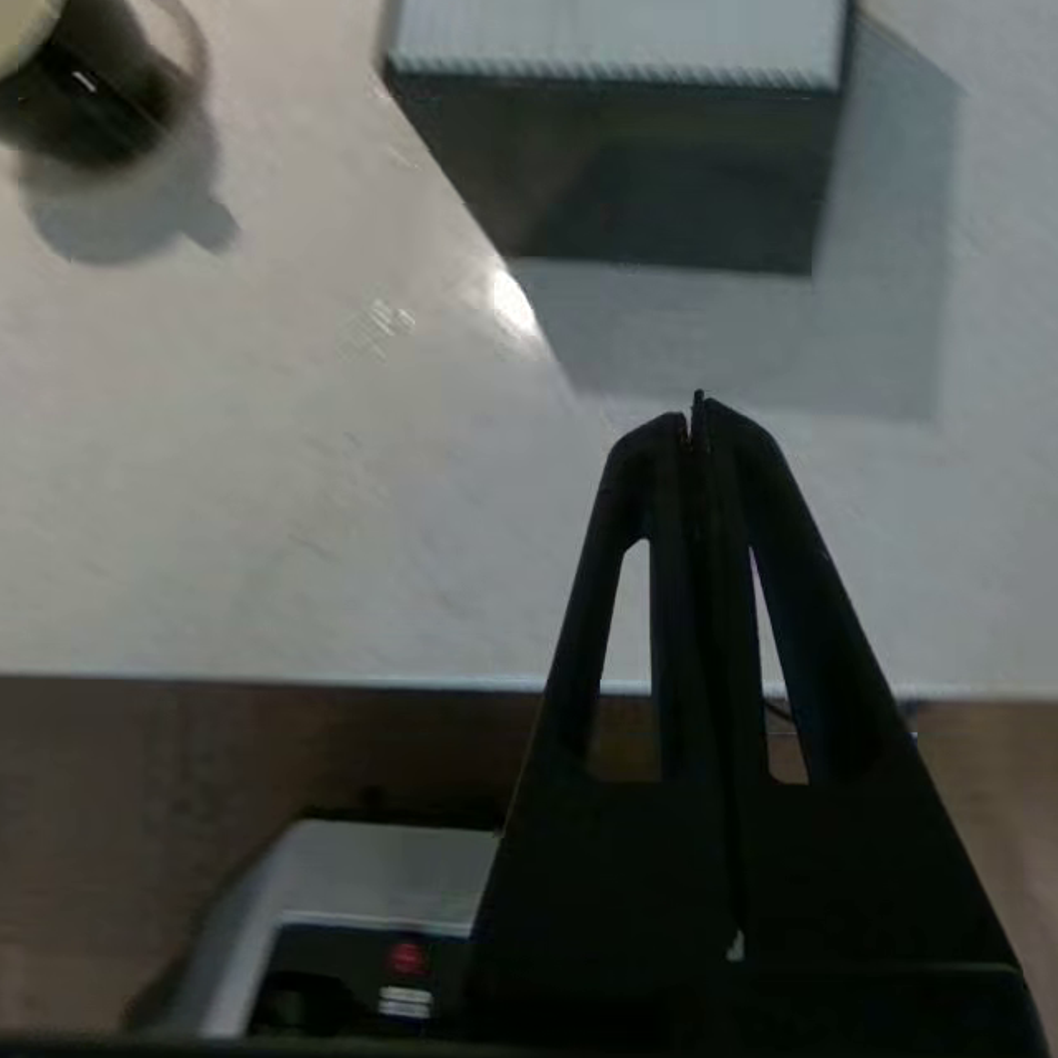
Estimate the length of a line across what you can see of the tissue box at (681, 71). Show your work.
Actual span ≈ 12.7 cm
Edge pixels: (384, 54), (846, 81)
Span in the image = √((846 - 384)² + (81 - 54)²) = 463 px
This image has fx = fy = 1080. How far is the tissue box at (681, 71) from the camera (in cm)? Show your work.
Distance from the camera = focal length × actual span / span in the image = 1080 × 12.7 / 463 = 29.6 cm
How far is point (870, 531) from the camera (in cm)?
41.2
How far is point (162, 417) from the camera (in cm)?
46.0
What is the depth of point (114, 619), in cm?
44.8
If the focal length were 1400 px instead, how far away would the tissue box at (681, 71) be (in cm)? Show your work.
Distance from the camera = focal length × actual span / span in the image = 1400 × 12.7 / 463 = 38.4 cm
